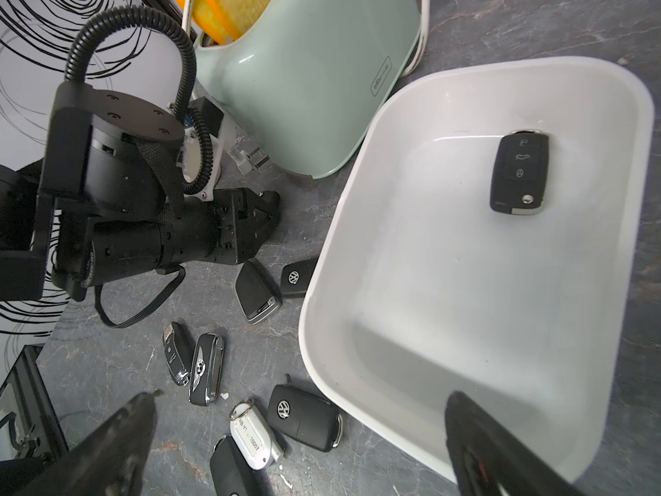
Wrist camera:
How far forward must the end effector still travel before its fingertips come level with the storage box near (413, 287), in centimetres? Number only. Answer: 14
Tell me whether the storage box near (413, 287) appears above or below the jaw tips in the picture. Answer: above
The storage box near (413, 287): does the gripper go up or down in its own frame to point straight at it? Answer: down
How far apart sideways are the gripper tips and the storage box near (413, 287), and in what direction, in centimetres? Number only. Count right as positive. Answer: 9
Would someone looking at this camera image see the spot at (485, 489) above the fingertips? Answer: no
